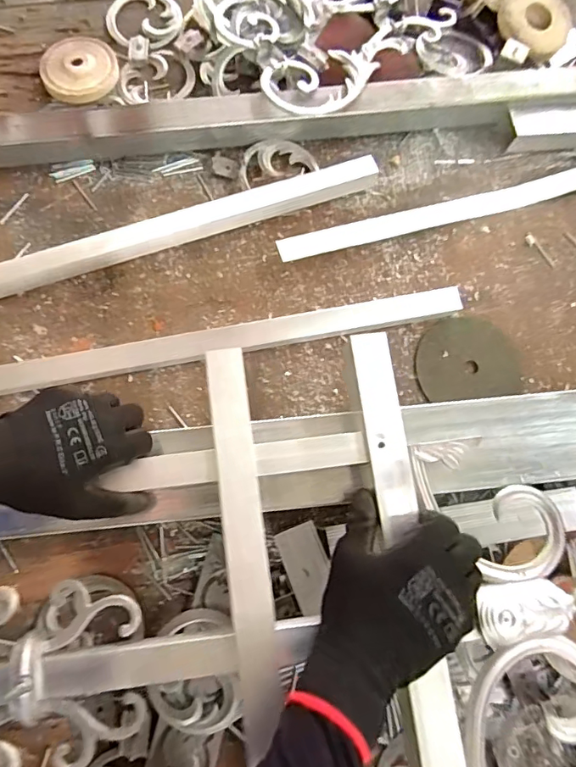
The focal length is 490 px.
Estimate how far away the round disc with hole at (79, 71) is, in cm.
63.3
